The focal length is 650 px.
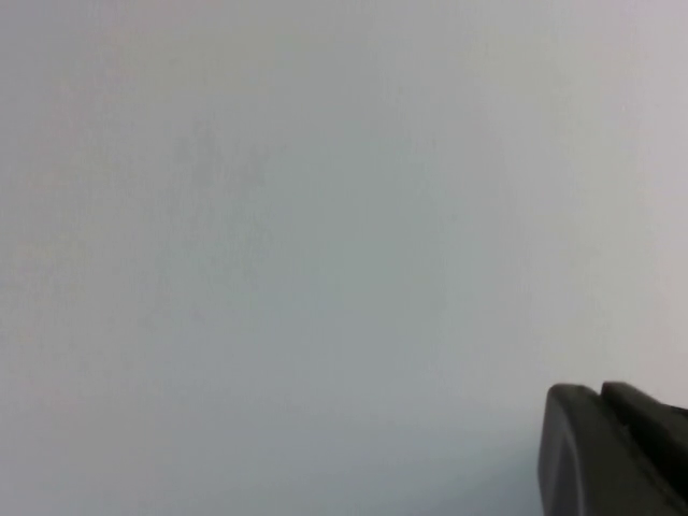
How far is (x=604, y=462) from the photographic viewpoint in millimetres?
85

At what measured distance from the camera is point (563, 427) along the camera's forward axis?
102mm

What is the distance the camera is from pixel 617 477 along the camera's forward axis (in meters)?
0.081

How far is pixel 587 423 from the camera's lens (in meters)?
0.096

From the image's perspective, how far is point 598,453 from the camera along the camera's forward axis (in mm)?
87

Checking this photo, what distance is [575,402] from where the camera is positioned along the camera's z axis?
0.338ft

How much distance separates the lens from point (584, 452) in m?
0.089

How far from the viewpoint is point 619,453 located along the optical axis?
0.286ft

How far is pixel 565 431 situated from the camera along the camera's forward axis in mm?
100
